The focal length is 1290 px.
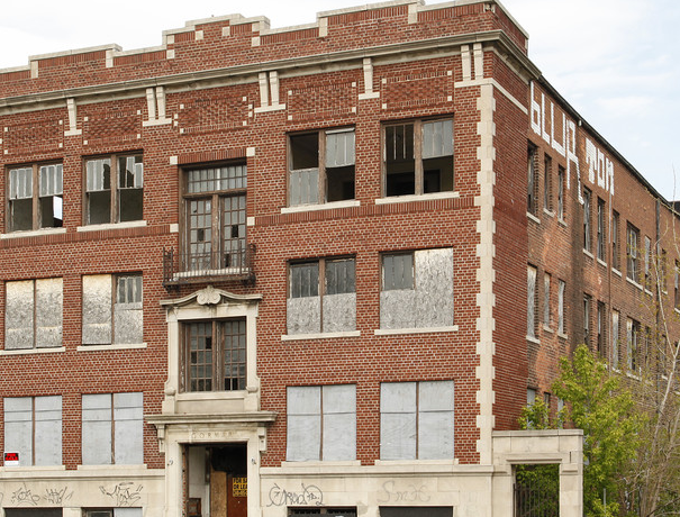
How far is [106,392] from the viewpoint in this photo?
115 ft

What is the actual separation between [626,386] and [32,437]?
56.6 feet

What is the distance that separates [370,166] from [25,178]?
10.9 metres

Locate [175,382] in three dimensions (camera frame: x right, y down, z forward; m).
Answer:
(-4.28, 3.23, 33.80)

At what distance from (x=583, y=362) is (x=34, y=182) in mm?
16113

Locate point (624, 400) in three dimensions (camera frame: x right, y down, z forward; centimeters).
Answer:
(707, 354, 3218)

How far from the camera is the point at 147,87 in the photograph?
3498 cm

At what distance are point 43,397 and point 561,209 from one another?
15.5m

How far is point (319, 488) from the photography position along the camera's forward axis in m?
31.9

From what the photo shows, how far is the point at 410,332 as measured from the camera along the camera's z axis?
31374mm

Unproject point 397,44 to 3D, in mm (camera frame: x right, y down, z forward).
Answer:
(1414, -5283, 31841)

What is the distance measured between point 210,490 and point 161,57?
38.5ft

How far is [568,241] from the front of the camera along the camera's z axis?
3732 cm

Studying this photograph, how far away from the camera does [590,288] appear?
39361mm

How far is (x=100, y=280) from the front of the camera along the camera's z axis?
1395 inches

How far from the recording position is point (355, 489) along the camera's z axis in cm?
3142

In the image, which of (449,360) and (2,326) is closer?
(449,360)

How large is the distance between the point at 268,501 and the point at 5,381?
894 cm

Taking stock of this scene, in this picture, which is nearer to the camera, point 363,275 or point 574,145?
point 363,275

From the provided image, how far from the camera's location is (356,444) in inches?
1248
